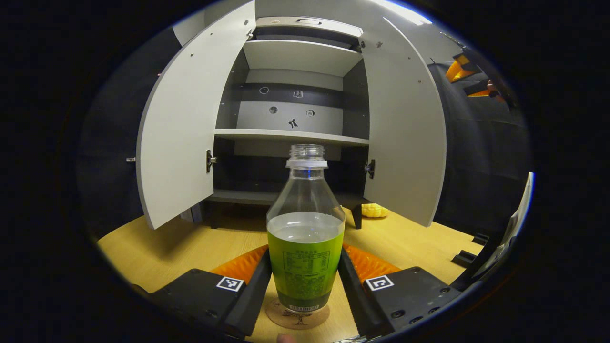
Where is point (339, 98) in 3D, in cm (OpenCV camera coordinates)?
(17.4, -43.4, 66.8)

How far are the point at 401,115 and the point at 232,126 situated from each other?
0.581 meters

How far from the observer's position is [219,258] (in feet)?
0.831

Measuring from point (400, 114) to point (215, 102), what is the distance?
0.469 metres

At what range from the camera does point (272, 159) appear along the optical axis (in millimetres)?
625

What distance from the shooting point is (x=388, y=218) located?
1.734 ft

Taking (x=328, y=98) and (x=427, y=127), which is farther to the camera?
(x=328, y=98)

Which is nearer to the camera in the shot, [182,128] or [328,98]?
[182,128]

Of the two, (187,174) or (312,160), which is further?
(187,174)

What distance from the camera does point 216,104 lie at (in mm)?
315

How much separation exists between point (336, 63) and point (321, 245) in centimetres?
77.5

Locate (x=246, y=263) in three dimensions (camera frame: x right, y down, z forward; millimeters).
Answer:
(-46, 80, 94)

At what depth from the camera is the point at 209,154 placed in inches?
12.89

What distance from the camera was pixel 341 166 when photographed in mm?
633

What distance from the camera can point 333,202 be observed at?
0.104 meters

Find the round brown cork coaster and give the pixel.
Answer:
(298,317)

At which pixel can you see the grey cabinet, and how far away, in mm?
(295, 119), 645 mm

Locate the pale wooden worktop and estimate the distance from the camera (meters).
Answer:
(190, 243), 0.274 meters

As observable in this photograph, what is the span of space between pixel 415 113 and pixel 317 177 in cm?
30.8

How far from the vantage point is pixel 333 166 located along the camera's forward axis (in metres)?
0.661
